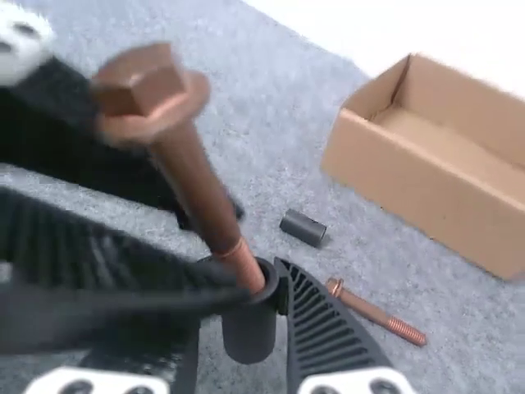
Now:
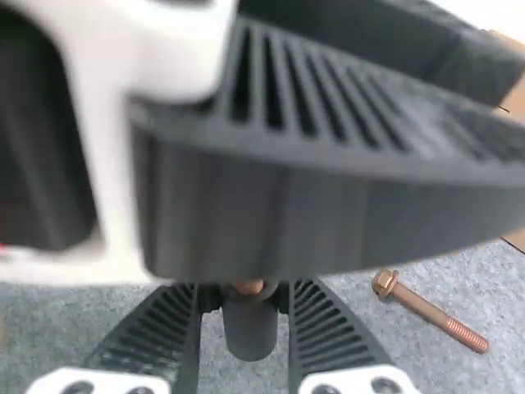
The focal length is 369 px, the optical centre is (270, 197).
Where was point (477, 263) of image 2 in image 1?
[416, 265]
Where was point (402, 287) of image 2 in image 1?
[348, 293]
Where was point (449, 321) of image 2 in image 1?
[391, 320]
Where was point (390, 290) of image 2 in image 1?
[336, 296]
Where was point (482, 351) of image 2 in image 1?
[421, 344]
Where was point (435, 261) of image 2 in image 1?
[379, 266]
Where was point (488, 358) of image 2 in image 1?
[427, 350]
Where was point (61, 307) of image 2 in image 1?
hidden
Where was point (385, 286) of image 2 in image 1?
[332, 293]
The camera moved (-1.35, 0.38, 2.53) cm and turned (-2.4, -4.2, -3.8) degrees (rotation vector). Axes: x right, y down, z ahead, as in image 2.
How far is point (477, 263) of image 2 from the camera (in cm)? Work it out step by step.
Same point in image 1: (416, 265)
Lens distortion: small
With the camera's turn undone = (416, 265) rotated by (2.4, 4.2, 3.8) degrees = (443, 262)
Shift in x = 443 - 477 = -34 px
Pixels from centre = 443 - 270 = 173 px
Depth = (focal length * move right - pixels from centre * move ahead) / shift = (369 * (-1.35) - 173 * 2.53) / (-34) = (-498.15 - 437.69) / (-34) = -935.84 / (-34) = 27.5 cm
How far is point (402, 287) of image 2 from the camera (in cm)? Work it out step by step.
Same point in image 1: (348, 293)
Lens distortion: small
With the camera's turn undone = (348, 293) rotated by (2.4, 4.2, 3.8) degrees = (370, 284)
Shift in x = 370 - 402 = -32 px
Pixels from centre = 370 - 270 = 100 px
Depth = (focal length * move right - pixels from centre * move ahead) / shift = (369 * (-1.35) - 100 * 2.53) / (-32) = (-498.15 - 253) / (-32) = -751.15 / (-32) = 23.5 cm
